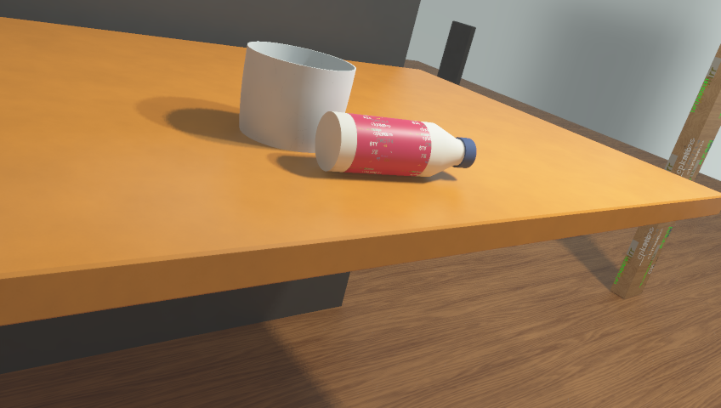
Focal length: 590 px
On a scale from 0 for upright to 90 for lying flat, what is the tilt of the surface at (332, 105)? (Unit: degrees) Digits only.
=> 2
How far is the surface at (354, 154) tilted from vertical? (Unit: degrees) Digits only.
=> 3
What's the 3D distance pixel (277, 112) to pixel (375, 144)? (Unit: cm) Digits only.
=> 10
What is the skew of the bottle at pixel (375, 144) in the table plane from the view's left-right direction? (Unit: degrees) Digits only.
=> 27
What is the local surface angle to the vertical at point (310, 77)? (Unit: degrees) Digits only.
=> 0
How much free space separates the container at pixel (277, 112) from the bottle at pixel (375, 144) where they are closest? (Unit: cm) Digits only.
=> 1
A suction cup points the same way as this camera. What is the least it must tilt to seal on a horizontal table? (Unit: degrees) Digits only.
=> 69
